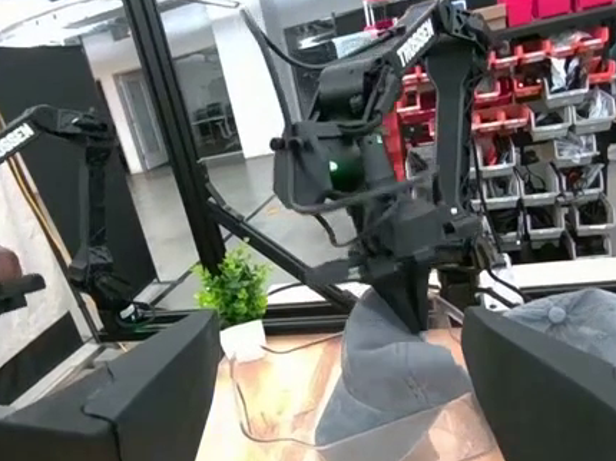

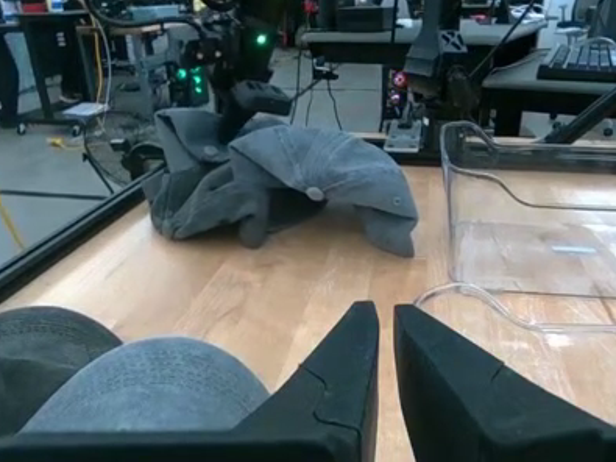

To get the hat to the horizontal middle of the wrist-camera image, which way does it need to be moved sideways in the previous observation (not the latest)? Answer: Left
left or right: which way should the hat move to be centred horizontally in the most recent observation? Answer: Right
